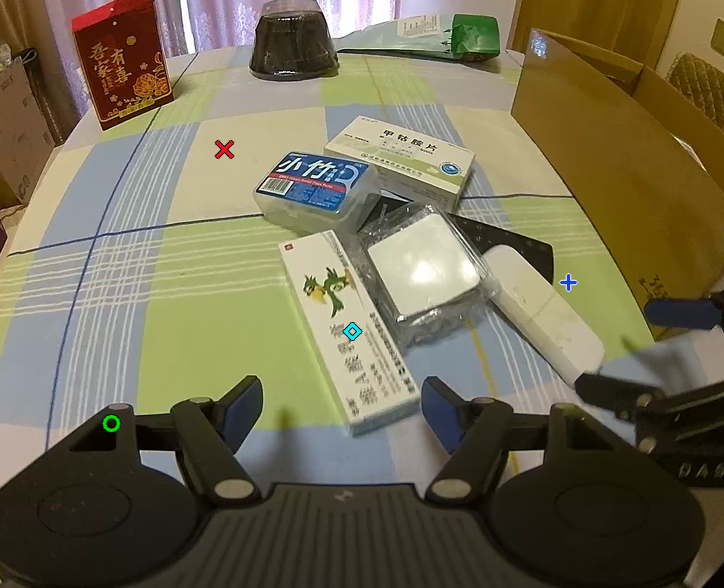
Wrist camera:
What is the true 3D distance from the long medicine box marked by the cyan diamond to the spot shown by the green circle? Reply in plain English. The estimated distance from the spot shown by the green circle to the long medicine box marked by the cyan diamond is 0.136 m.
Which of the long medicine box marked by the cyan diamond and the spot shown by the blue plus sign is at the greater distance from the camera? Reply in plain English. Comparing the long medicine box marked by the cyan diamond with the spot shown by the blue plus sign, the object at greater depth is the spot shown by the blue plus sign.
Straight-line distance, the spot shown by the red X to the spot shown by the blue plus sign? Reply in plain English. The Euclidean distance from the spot shown by the red X to the spot shown by the blue plus sign measures 0.337 m.
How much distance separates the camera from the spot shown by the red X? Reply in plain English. From the lens, the spot shown by the red X is about 0.332 m away.
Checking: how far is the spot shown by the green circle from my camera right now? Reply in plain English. The distance between the lens and the spot shown by the green circle is 0.075 m.
